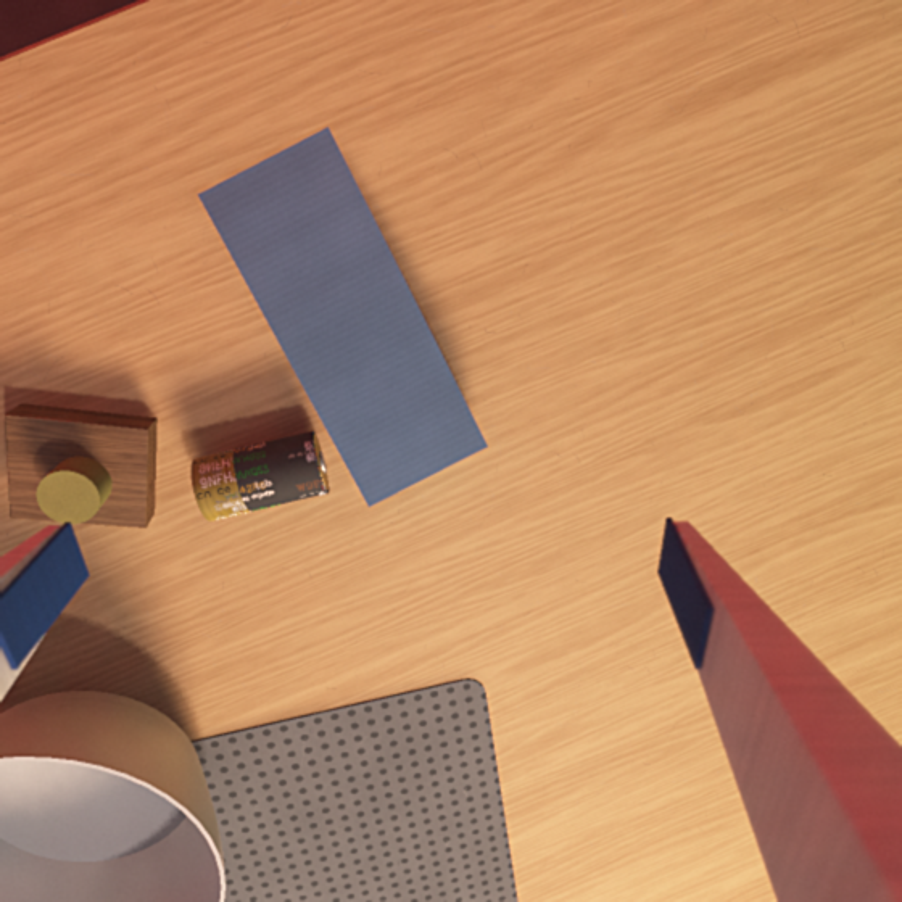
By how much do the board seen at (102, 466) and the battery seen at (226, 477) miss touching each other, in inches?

0.8

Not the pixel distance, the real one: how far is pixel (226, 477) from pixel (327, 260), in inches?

4.5

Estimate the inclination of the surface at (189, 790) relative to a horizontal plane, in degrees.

74

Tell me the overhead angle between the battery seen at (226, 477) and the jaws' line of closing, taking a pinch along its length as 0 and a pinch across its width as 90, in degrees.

10

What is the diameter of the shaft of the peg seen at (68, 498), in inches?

1.1

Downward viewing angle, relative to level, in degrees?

68

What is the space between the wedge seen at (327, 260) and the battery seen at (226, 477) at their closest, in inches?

0.3

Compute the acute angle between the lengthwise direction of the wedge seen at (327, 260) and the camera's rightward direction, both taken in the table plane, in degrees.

65

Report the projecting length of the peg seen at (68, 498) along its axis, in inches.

0.7

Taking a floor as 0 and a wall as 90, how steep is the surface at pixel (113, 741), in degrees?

73

